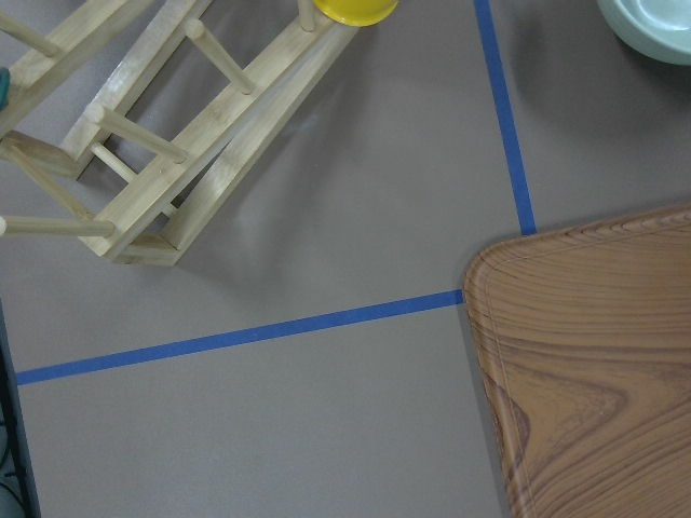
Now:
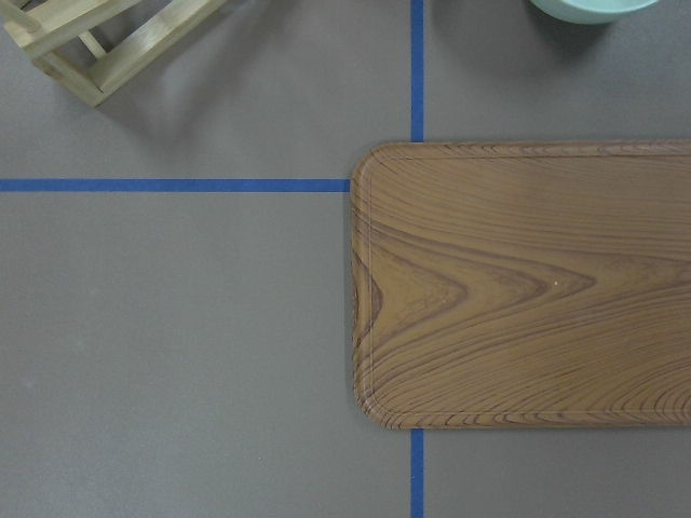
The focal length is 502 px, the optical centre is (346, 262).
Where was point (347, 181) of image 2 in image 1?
[458, 292]
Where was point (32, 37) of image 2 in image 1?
[110, 241]
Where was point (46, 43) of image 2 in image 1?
[124, 242]
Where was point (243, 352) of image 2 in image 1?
[382, 501]
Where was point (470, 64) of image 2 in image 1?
[573, 132]
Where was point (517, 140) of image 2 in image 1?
[648, 208]
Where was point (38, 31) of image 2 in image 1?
[114, 234]
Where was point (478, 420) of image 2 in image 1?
out of view
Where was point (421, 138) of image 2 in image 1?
[533, 228]
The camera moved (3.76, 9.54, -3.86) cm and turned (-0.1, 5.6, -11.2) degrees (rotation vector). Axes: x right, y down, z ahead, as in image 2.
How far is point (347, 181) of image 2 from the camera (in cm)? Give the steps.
In image 1: (458, 292)
Lens distortion: small
Corrected for the turn = (458, 292) rotated by (0.1, -5.6, 11.2) degrees = (400, 307)
Disparity in y = 307 - 181 = 126 px
Pixels from centre = 307 - 262 = 45 px
Depth = (focal length * move down - pixels from centre * move ahead) / disparity = (502 * 9.54 - 45 * (-3.86)) / 126 = (4789.08 - (-173.7)) / 126 = 4962.78 / 126 = 39.4 cm
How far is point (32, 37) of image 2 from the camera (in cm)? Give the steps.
In image 1: (110, 241)
Lens distortion: small
Corrected for the turn = (110, 241) rotated by (0.1, -5.6, 11.2) degrees = (57, 186)
Disparity in y = 186 - 37 = 149 px
Pixels from centre = 186 - 262 = -76 px
Depth = (focal length * move down - pixels from centre * move ahead) / disparity = (502 * 9.54 - (-76) * (-3.86)) / 149 = (4789.08 - 293.36) / 149 = 4495.72 / 149 = 30.2 cm
